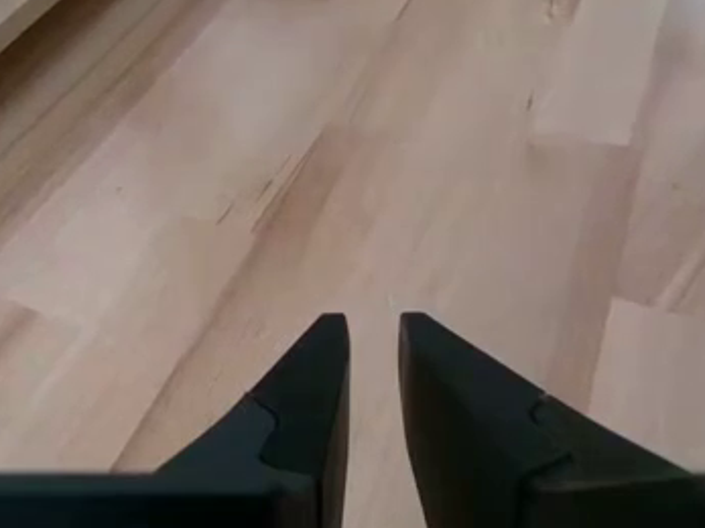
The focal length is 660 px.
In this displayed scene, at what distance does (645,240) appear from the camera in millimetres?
257

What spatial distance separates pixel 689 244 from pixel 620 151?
0.054 m

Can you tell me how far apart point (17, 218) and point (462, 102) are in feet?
0.731

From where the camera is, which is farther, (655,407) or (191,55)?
(191,55)

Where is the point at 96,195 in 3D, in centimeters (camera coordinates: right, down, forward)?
(-12.4, -3.3, 31.1)

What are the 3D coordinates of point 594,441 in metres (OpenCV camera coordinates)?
(0.023, 0.017, 0.065)

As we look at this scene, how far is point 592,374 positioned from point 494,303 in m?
0.041

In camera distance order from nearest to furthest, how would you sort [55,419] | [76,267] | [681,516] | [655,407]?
[681,516]
[655,407]
[55,419]
[76,267]

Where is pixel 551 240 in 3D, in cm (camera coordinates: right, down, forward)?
(7.8, -0.9, 26.2)

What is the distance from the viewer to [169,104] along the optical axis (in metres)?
0.349

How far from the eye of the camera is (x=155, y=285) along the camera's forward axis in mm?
272

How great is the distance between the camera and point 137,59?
380 mm

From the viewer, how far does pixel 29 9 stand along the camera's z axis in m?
0.353

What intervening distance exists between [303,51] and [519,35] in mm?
116

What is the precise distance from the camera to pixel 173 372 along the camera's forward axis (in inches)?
9.66

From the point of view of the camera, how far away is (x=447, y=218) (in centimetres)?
27.5

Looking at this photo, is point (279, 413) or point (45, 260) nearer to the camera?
point (279, 413)

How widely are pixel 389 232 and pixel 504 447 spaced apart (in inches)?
8.36

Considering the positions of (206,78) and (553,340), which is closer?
(553,340)

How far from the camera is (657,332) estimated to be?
0.765 feet

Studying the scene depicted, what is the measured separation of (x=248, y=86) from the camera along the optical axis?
349 millimetres

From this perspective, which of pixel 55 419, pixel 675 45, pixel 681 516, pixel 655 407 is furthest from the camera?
pixel 675 45
